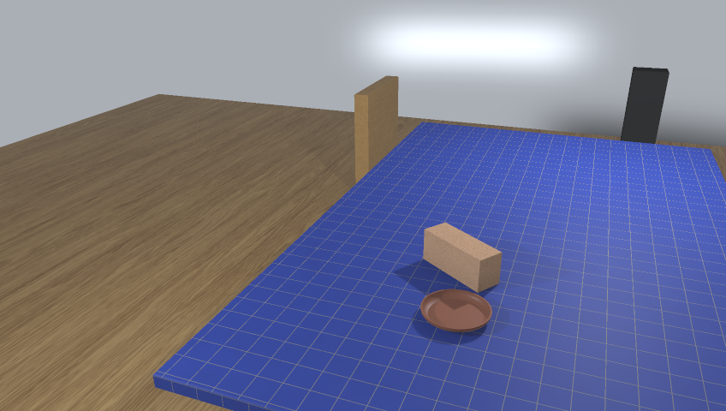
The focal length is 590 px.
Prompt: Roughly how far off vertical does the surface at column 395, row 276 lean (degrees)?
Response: 90°

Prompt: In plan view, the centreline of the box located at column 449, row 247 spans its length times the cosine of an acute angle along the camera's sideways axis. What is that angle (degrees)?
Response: 56°

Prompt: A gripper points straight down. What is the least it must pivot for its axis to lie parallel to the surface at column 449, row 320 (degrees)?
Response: 90°

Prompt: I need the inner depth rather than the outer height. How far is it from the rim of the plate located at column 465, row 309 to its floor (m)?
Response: 0.014 metres

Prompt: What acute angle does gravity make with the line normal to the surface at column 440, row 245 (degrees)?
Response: 90°

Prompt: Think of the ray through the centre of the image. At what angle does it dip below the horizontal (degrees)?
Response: 24°

